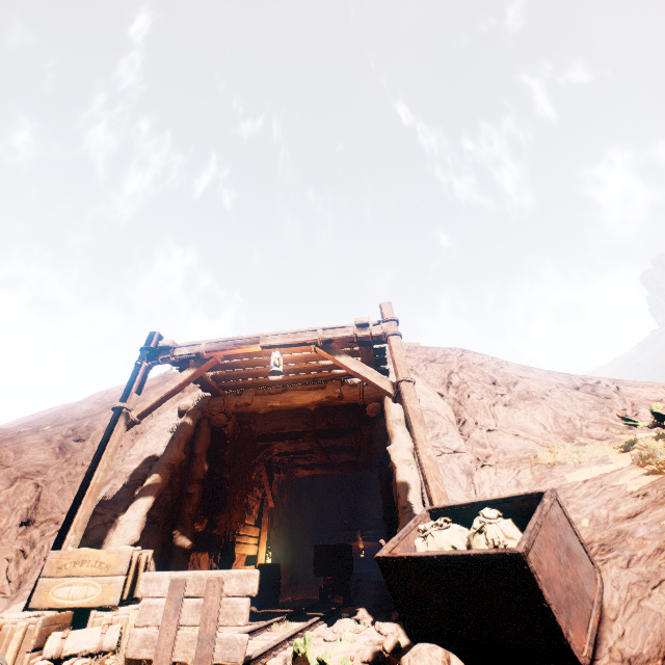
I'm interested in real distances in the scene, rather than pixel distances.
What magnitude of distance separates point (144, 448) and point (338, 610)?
19.5 feet

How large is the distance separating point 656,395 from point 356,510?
15.8 metres

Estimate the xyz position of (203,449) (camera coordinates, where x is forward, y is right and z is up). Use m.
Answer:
(7.89, -3.07, -2.77)

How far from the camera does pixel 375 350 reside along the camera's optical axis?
22.6ft

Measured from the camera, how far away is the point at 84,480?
5.23 m

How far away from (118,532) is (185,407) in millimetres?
3011

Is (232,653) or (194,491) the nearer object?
(232,653)

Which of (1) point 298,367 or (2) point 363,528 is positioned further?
(2) point 363,528

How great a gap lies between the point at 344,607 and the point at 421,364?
667cm

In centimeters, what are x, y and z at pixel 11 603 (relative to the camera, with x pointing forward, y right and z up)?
(477, -460, -389)

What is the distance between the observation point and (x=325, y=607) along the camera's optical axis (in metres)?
9.01

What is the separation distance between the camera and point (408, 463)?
579 centimetres

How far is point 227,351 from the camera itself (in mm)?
6188

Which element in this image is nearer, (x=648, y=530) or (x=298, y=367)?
(x=648, y=530)

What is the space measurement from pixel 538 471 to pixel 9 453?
1051cm

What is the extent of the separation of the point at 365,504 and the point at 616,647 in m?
17.6

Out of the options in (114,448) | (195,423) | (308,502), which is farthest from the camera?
(308,502)

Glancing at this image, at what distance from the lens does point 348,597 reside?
9.88m

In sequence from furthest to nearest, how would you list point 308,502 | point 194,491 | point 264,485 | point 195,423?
point 308,502
point 264,485
point 195,423
point 194,491

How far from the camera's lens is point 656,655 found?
2082mm

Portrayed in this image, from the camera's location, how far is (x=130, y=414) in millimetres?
5891

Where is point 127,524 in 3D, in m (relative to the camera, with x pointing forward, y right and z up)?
(5.66, -3.50, -3.27)

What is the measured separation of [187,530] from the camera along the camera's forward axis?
693 cm
